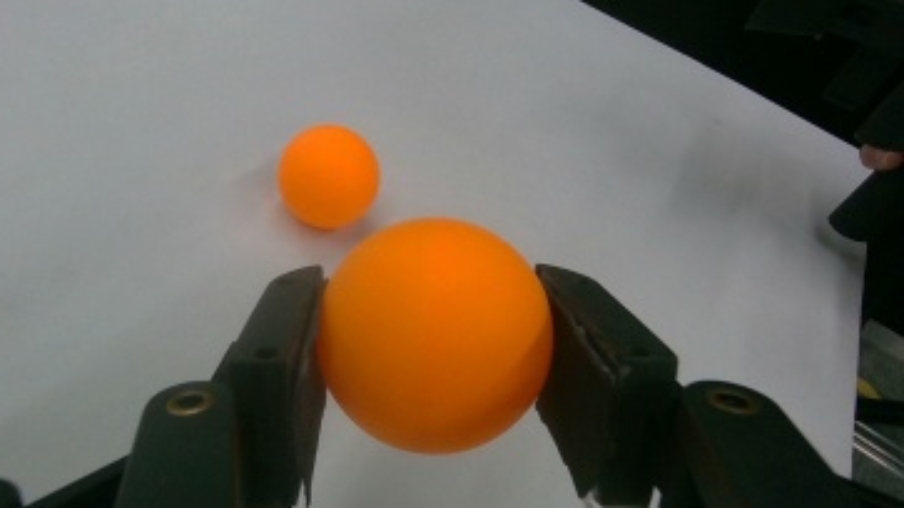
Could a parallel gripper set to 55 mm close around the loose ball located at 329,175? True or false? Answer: true
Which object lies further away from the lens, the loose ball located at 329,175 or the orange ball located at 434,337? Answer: loose ball
